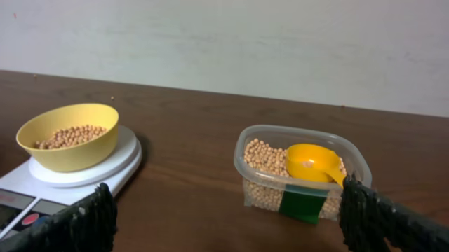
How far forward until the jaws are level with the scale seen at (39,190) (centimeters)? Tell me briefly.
15.4 cm from the fingertips.
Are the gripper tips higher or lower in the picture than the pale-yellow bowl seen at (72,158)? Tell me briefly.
The gripper tips are lower in the picture.
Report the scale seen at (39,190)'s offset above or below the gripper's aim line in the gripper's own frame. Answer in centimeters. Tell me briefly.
You'd move 12.4 cm down.
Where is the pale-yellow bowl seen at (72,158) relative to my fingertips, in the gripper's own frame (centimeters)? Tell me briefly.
You'd move 18.0 cm left, 7.8 cm down and 15.6 cm forward.
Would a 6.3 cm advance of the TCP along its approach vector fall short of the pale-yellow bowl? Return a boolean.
True
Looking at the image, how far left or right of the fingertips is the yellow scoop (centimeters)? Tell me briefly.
Roughly 11.7 cm right.
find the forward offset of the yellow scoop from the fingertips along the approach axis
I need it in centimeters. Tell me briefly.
Close to 18.0 cm.
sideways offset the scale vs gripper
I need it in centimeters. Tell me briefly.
Should be 23.4 cm left.
